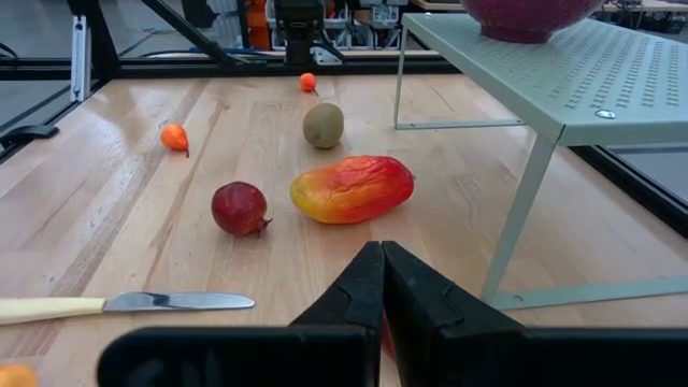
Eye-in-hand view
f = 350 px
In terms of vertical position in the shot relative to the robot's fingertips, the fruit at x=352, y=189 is further up.
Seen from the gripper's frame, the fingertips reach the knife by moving 245 mm left, 108 mm down and 104 mm forward.
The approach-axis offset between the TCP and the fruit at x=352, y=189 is 204 mm.
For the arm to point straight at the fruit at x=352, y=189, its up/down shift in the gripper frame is 52 mm down.
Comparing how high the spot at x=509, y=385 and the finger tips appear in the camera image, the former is lower.
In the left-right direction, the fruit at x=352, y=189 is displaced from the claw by 6 mm left.
